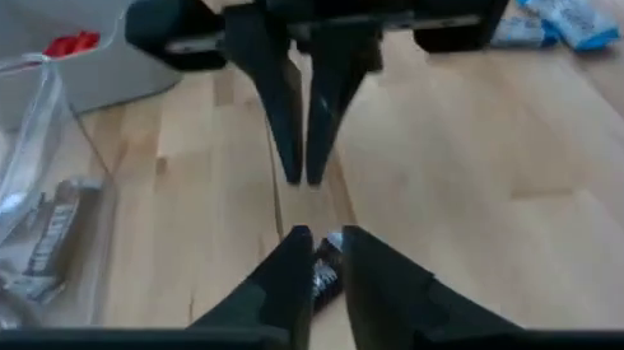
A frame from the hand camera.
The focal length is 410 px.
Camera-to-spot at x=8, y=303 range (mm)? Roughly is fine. 222 millimetres.
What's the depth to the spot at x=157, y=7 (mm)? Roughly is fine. 209 millimetres.
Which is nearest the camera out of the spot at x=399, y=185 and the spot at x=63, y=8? The spot at x=399, y=185.
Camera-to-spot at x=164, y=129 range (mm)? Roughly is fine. 321 millimetres.
